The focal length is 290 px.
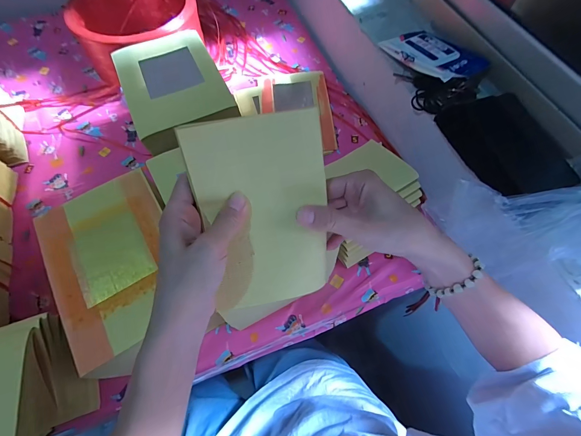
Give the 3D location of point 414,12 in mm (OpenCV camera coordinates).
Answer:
(245, -406, 580)

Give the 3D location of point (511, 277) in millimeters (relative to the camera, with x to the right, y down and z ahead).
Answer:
(306, 82, 405)

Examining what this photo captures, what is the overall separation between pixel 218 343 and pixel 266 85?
1.839 feet

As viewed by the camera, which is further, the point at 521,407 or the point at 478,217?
the point at 478,217

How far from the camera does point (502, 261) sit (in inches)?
16.06

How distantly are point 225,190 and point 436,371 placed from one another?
0.913 metres

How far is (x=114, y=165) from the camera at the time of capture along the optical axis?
23.17 inches

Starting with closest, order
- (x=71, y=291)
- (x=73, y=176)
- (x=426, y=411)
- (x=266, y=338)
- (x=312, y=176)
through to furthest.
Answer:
1. (x=312, y=176)
2. (x=71, y=291)
3. (x=266, y=338)
4. (x=73, y=176)
5. (x=426, y=411)

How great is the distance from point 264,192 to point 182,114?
0.946 ft

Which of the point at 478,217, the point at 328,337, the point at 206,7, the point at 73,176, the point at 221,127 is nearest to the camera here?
the point at 221,127

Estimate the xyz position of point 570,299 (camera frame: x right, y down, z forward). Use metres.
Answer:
(0.345, 0.100, 0.361)

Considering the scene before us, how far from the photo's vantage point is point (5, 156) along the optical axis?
0.542 metres

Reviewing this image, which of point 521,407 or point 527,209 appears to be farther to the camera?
point 527,209

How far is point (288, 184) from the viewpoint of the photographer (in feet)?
0.868

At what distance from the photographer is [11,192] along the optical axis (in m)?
0.539

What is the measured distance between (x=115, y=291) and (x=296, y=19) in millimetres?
801

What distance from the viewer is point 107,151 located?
59.8cm

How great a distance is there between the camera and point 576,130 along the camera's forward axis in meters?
0.388

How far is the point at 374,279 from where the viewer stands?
49.5cm

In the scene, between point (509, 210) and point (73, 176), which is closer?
point (509, 210)

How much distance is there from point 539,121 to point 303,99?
1.432ft

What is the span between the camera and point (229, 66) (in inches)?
28.23

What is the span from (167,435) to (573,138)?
58.0 cm
